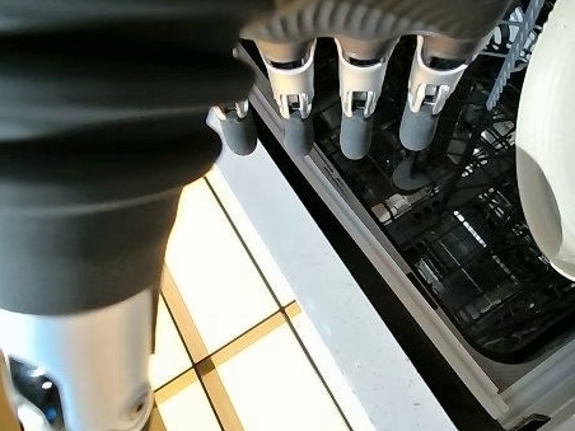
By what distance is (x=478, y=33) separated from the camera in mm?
89

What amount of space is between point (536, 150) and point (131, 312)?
0.364 m

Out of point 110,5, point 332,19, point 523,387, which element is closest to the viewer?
point 110,5

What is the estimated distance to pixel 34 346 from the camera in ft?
0.217

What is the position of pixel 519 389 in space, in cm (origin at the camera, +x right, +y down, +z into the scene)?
(15.5, 11.6, 25.8)

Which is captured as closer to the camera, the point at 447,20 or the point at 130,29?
the point at 130,29

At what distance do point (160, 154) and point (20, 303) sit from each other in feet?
0.108

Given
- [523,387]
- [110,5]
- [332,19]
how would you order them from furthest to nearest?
[523,387], [332,19], [110,5]

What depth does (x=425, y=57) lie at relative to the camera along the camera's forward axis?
4.52 inches

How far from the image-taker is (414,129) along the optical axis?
15.7 centimetres

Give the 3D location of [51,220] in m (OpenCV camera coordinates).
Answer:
(-0.032, 0.001, 0.056)

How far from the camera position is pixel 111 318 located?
0.219 feet

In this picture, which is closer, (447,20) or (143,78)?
(143,78)

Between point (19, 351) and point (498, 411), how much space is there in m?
0.275

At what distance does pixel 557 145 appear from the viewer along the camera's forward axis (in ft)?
1.047

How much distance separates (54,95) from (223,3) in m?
0.024

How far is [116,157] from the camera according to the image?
54mm

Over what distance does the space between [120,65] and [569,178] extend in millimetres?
349

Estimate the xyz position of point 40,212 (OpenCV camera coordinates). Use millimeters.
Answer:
(-33, 0, 55)

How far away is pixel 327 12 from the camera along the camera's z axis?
7.5cm

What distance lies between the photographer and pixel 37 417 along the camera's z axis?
0.233ft

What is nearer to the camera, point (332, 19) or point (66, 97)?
point (66, 97)
